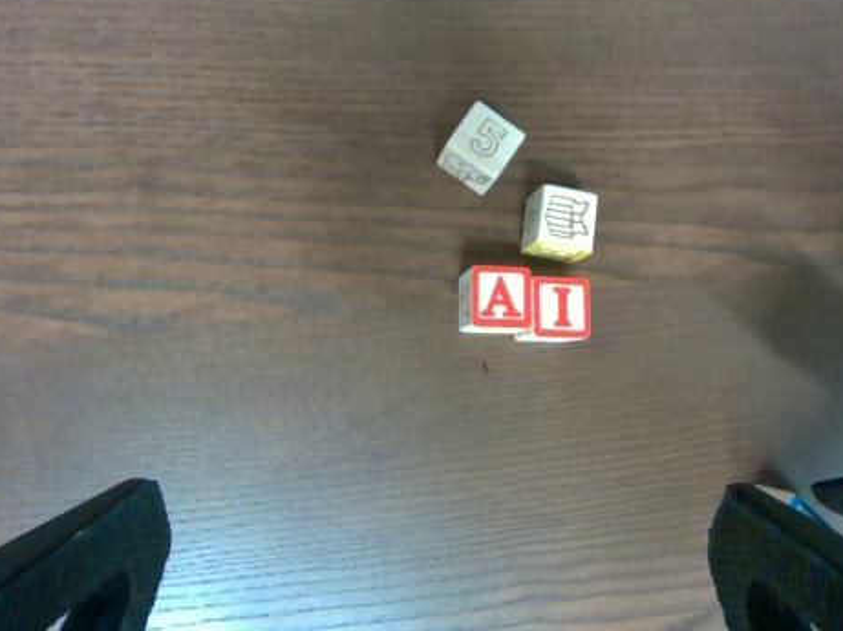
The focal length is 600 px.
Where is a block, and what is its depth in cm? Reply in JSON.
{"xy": [485, 143], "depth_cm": 29.3}
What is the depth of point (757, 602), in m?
0.083
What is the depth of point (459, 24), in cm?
33.1
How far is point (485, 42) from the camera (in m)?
0.332
